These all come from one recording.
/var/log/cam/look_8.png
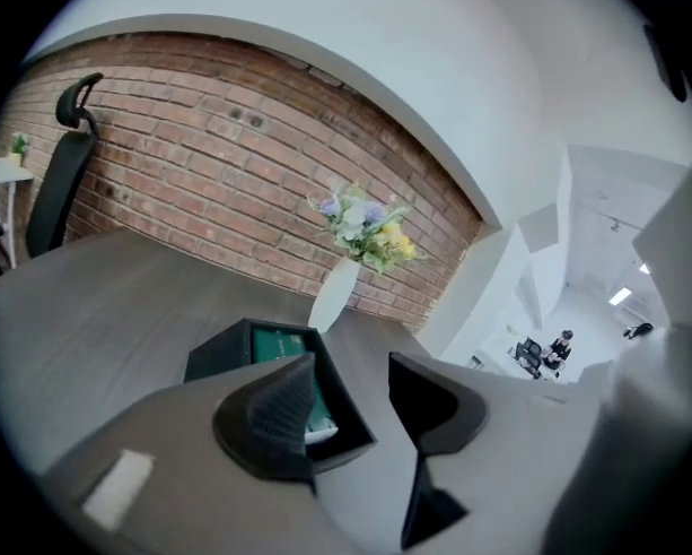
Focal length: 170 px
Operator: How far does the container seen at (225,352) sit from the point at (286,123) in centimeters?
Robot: roughly 57.0 cm
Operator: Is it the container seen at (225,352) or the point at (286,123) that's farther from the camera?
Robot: the point at (286,123)
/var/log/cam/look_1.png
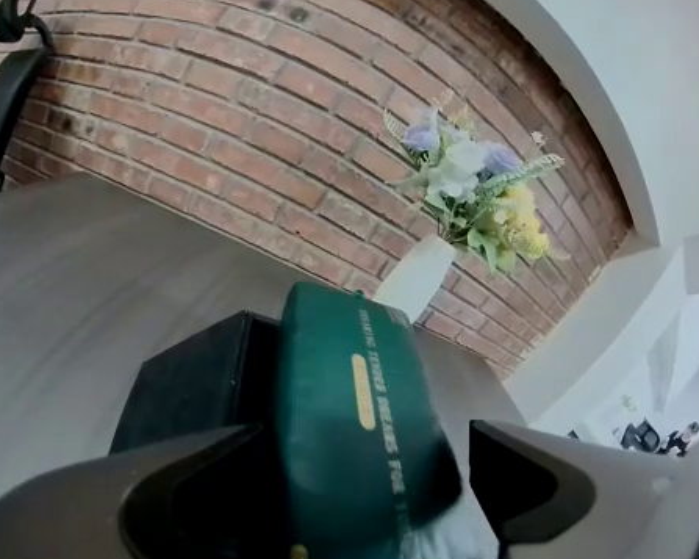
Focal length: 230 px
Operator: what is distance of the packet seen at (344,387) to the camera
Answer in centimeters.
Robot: roughly 9.5 cm
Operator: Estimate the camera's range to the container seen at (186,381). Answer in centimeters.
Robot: roughly 12.4 cm
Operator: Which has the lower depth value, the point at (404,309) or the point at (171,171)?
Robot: the point at (404,309)
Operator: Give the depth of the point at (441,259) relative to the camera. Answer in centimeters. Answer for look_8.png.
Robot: roughly 75.5 cm
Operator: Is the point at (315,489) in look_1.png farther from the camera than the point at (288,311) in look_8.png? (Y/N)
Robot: N
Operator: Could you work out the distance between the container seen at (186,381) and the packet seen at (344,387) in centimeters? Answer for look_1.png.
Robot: roughly 10.6 cm
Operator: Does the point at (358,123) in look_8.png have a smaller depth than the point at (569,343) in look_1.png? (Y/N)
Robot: Y
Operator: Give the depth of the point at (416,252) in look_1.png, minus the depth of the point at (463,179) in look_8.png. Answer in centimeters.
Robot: -20.1 cm
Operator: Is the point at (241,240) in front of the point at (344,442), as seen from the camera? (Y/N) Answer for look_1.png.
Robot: N
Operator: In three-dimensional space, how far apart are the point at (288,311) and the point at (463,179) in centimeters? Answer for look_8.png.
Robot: roughly 76.7 cm
